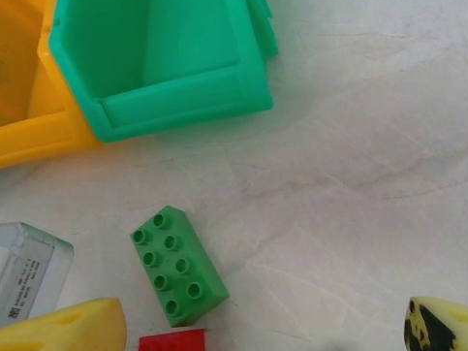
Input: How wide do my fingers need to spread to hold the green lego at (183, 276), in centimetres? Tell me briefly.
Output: Maybe 3.5 centimetres.
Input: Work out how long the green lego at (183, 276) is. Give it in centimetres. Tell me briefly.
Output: About 6.5 centimetres, I think.
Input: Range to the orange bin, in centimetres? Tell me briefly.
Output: About 32.2 centimetres from the camera.
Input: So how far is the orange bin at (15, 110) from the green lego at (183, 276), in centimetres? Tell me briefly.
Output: roughly 22.7 centimetres
